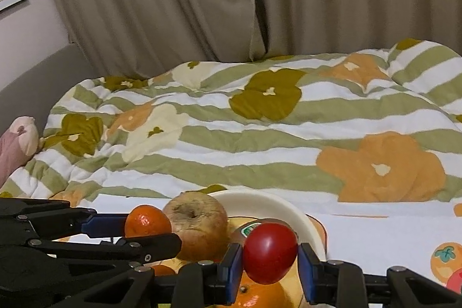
Is the orange or the red tomato the nearer one? Answer: the red tomato
Using depth, how far is the red tomato located at [271, 253] from the orange located at [255, 305]? A rough figure will do. Answer: 4 inches
Determine whether the red tomato is narrower than 2 inches. Return a boolean. Answer: true
